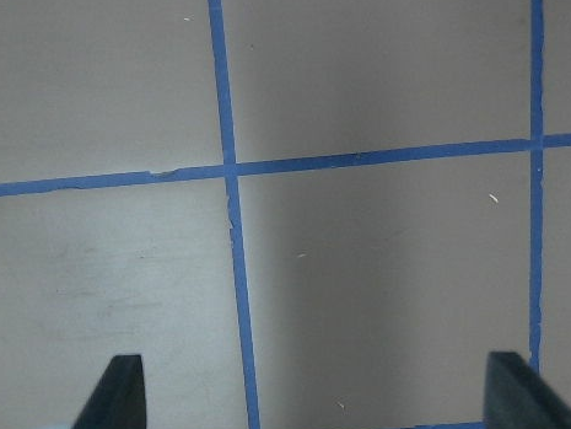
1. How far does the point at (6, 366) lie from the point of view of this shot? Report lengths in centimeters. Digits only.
47.4
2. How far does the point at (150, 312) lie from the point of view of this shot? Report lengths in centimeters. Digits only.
46.9
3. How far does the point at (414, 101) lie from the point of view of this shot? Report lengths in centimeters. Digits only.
44.6
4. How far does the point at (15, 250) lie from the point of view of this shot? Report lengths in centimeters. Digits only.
45.8
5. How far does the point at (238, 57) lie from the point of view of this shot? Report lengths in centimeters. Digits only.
43.7
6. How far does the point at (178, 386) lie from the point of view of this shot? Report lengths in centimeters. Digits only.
48.0
